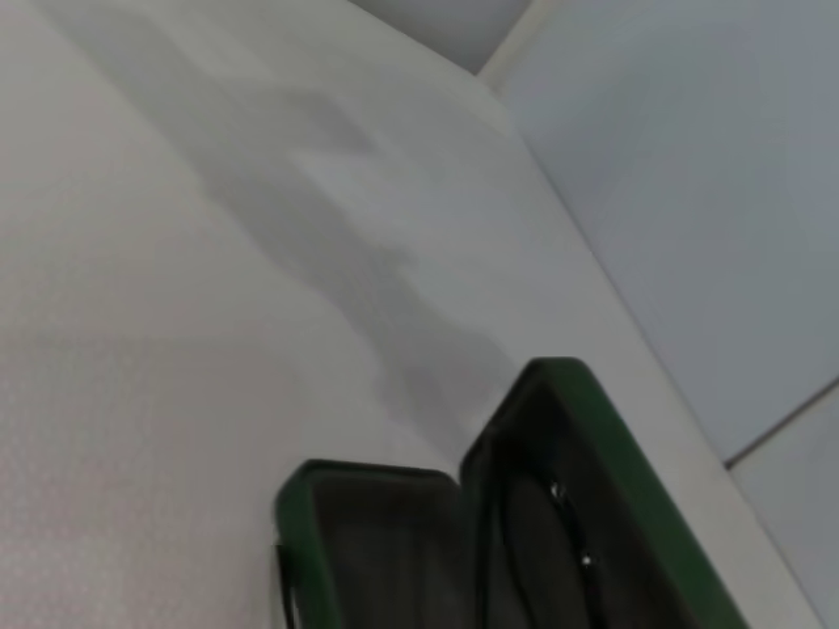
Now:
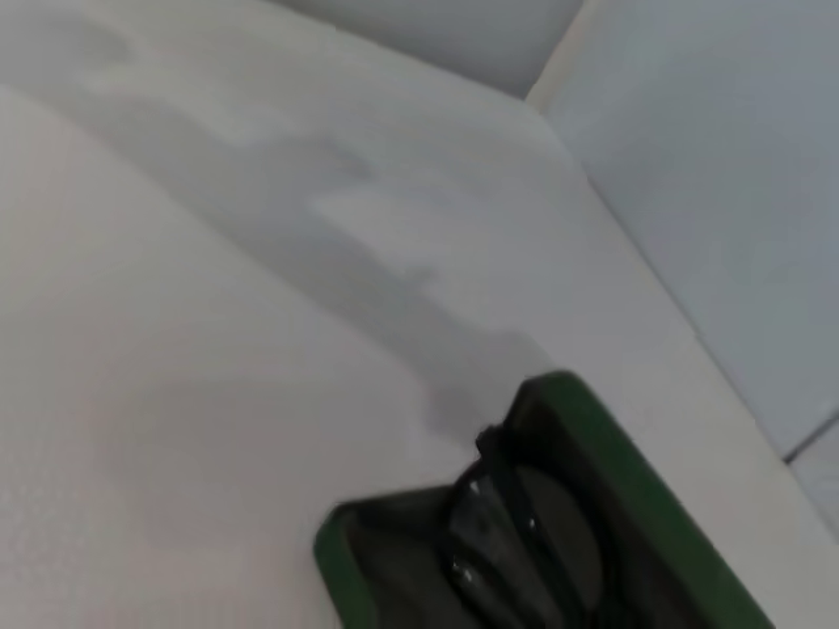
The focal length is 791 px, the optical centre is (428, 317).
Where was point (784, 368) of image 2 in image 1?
[732, 373]
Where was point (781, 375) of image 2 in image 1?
[729, 380]
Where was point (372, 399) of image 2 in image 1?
[333, 371]
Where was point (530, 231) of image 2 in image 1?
[486, 211]
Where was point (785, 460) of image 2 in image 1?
[727, 465]
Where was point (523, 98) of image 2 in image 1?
[476, 76]
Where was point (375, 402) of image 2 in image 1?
[336, 375]
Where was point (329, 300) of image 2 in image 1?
[286, 259]
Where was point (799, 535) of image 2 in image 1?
[740, 542]
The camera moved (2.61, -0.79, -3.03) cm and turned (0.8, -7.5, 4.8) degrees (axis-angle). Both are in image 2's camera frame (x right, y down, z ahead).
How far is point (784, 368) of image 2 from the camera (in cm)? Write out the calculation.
Match in image 1: (732, 373)
Lens distortion: small
Corrected for the turn = (732, 373) rotated by (-0.8, 7.5, -4.8) degrees = (863, 356)
Disparity in x = 863 − 784 = 79 px
Pixels from centre = 863 − 428 = 435 px
Depth = (focal length × move right − pixels from centre × move ahead) / disparity = (791 × 2.61 − 435 × (-3.03)) / 79 = (2064.51 − (-1318.05)) / 79 = 3382.56 / 79 = 42.8 cm
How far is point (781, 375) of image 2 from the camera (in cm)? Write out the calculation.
Match in image 1: (729, 380)
Lens distortion: small
Corrected for the turn = (729, 380) rotated by (-0.8, 7.5, -4.8) degrees = (860, 364)
Disparity in x = 860 − 781 = 79 px
Pixels from centre = 860 − 428 = 432 px
Depth = (focal length × move right − pixels from centre × move ahead) / disparity = (791 × 2.61 − 432 × (-3.03)) / 79 = (2064.51 − (-1308.96)) / 79 = 3373.47 / 79 = 42.7 cm
